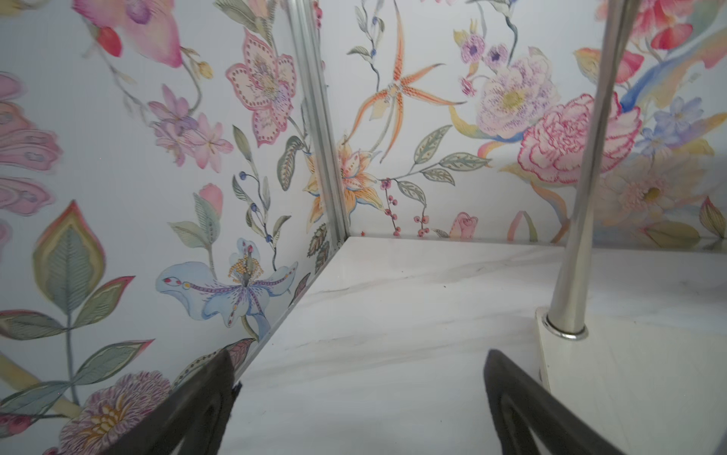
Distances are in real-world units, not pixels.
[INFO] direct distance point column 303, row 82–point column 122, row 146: 33.7 centimetres
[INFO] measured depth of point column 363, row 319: 35.5 centimetres
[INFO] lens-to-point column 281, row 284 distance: 45.8 centimetres
